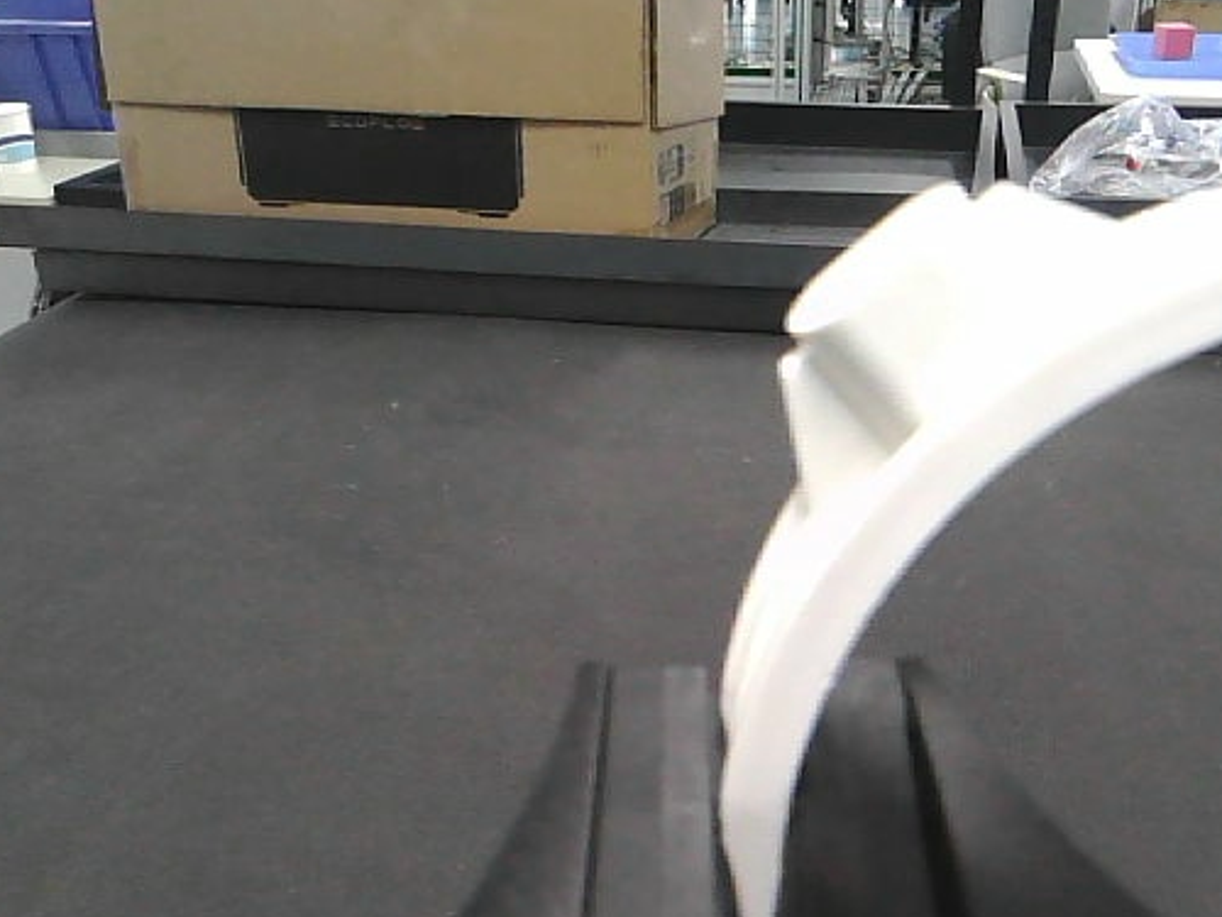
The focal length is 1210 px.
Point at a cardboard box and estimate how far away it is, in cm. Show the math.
Location: (497, 84)
Endpoints: (106, 76), (721, 89)
Span in pixels = sqrt((721 - 106)^2 + (89 - 76)^2) = 615 px
True span ≈ 49.9 cm
Depth = focal length * true span / span in pixels = 1210 * 49.9 / 615 = 98.2 cm
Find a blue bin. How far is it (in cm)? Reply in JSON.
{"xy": [30, 33], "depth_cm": 155.2}
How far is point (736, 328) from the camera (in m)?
0.962
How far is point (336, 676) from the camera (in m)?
0.588
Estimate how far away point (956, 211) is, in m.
0.103
